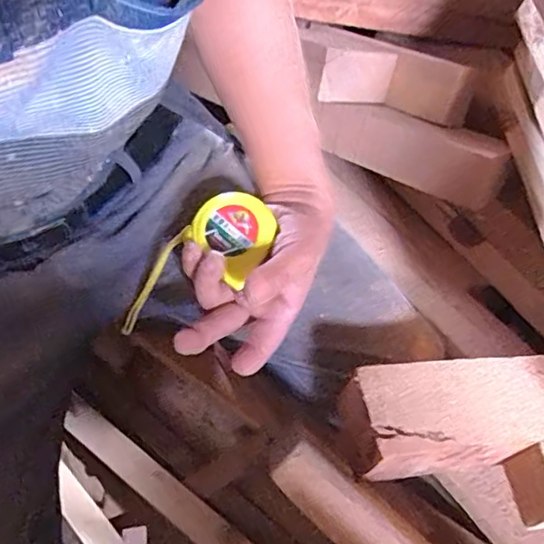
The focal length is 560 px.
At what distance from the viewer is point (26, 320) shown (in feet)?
1.521

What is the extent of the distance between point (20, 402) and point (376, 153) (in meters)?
0.458

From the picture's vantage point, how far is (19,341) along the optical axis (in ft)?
1.527

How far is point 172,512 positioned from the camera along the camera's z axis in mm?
656

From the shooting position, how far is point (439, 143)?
61.7cm

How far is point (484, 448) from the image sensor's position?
41.7 centimetres

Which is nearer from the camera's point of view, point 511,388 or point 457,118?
point 511,388

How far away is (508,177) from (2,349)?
548 mm

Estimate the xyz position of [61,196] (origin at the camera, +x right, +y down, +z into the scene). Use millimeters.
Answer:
(-156, -56, 414)

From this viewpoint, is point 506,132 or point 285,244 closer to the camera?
point 285,244

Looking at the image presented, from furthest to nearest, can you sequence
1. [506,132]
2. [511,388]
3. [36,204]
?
1. [506,132]
2. [511,388]
3. [36,204]

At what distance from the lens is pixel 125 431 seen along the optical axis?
706 mm

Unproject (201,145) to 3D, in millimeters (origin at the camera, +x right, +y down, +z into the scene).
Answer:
(-66, -118, 520)

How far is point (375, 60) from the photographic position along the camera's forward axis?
2.226ft

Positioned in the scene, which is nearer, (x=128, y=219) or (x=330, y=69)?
(x=128, y=219)

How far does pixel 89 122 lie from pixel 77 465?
48.6 cm

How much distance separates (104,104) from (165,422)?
0.508 metres

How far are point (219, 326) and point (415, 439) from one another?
0.550 feet

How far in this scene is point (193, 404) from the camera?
767mm

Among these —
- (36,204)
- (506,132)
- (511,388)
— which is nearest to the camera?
(36,204)

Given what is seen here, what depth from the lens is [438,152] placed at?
0.617 metres

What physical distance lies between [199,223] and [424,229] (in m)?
0.394

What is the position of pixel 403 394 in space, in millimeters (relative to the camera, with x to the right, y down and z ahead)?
(100, 93, 422)
